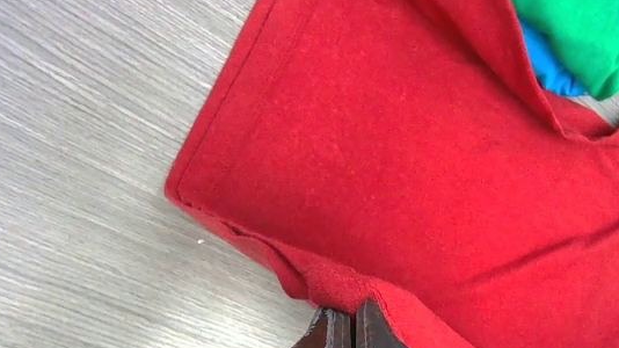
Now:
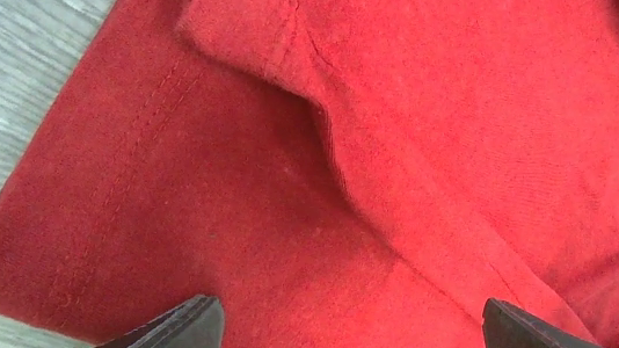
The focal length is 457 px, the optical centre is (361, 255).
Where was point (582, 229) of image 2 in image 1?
[501, 229]
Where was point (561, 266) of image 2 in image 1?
[486, 256]
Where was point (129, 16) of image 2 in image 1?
[193, 137]
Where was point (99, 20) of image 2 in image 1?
[181, 141]
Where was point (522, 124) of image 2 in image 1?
[430, 163]
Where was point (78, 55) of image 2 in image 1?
[172, 156]
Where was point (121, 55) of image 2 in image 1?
[190, 154]
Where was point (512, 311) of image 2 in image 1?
on the gripper
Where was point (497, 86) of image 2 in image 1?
[406, 142]
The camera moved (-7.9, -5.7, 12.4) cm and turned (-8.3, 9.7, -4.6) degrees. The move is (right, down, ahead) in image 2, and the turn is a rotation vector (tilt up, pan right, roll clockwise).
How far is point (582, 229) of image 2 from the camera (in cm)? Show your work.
In image 1: (501, 229)
Lens distortion: small
With the camera's turn undone = (501, 229) rotated by (8.3, -9.7, 4.6) degrees = (426, 172)
Shift in x = 426 - 582 = -156 px
Pixels from centre = 426 - 361 = 65 px
Depth = (focal length * move right - pixels from centre * move ahead) / shift = (457 * (-7.9) - 65 * 12.4) / (-156) = (-3610.3 - 806) / (-156) = -4416.3 / (-156) = 28.3 cm
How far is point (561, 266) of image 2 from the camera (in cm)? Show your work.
In image 1: (486, 256)
Lens distortion: small
With the camera's turn undone = (486, 256) rotated by (8.3, -9.7, 4.6) degrees = (409, 197)
Shift in x = 409 - 561 = -152 px
Pixels from centre = 409 - 361 = 48 px
Depth = (focal length * move right - pixels from centre * move ahead) / shift = (457 * (-7.9) - 48 * 12.4) / (-152) = (-3610.3 - 595.2) / (-152) = -4205.5 / (-152) = 27.7 cm
